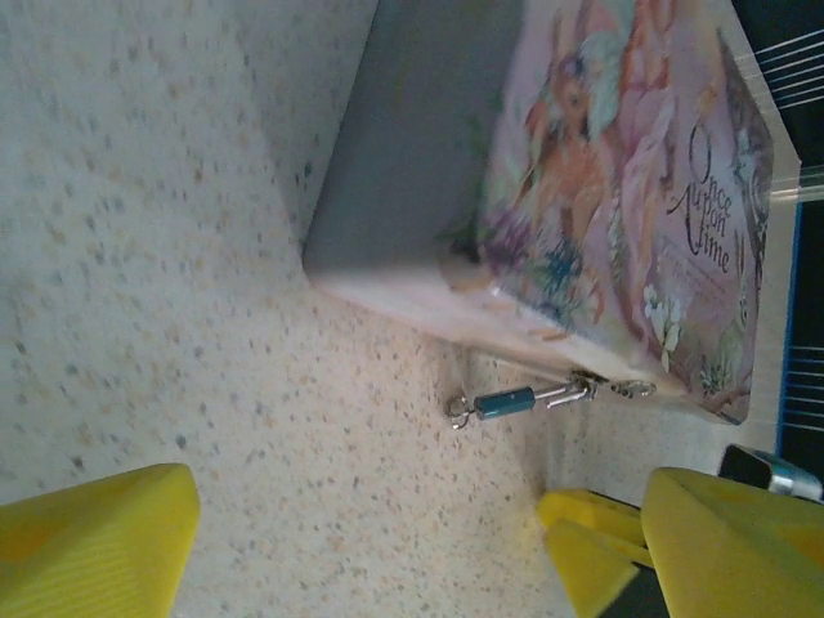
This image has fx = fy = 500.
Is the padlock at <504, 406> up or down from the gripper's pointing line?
down
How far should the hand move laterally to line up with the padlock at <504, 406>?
3.9 cm to the right
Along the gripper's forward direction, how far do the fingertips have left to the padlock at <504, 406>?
11.8 cm
